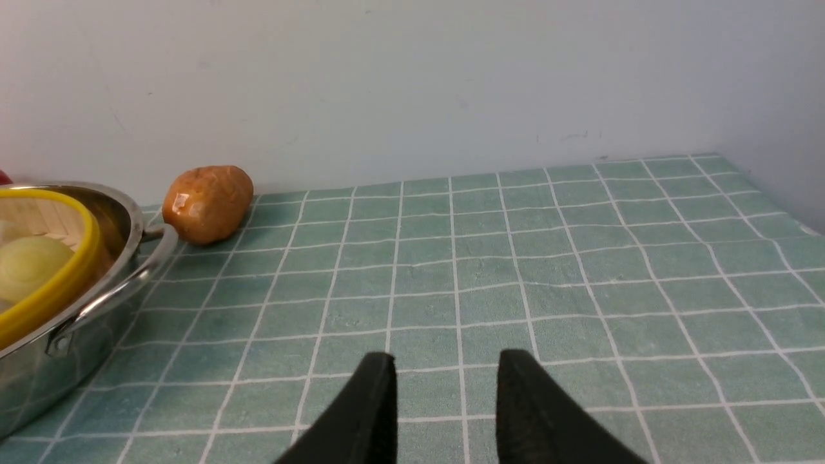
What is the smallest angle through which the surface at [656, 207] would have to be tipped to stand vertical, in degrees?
90 degrees
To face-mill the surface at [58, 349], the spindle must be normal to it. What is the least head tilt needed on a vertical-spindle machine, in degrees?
66 degrees
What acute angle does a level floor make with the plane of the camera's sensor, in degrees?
60 degrees
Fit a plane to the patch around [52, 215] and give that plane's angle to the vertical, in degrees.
7 degrees
